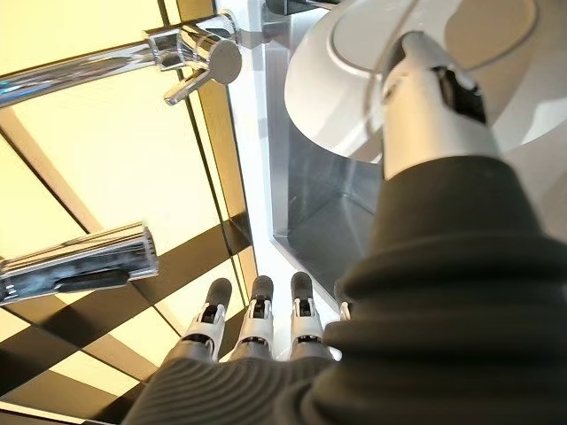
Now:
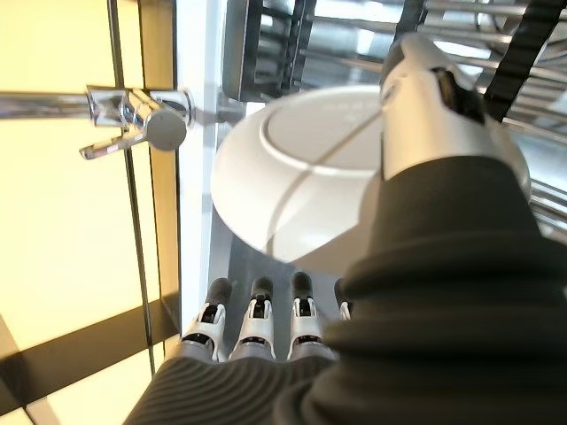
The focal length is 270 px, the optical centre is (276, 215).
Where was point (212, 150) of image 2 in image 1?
[262, 73]
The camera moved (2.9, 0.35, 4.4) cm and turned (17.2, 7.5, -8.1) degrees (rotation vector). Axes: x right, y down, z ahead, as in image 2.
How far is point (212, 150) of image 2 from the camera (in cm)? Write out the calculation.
Same point in image 1: (262, 73)
Lens distortion: small
With the camera's turn undone = (262, 73) rotated by (-17.2, -7.5, 8.1) degrees = (242, 161)
Disparity in x = 242 - 212 = 30 px
Pixels from centre = 242 - 276 = -34 px
Depth = (focal length × move right - pixels from centre × move ahead) / disparity = (270 × 2.9 - (-34) × 4.4) / 30 = (783 - (-149.6)) / 30 = 932.6 / 30 = 31.1 cm
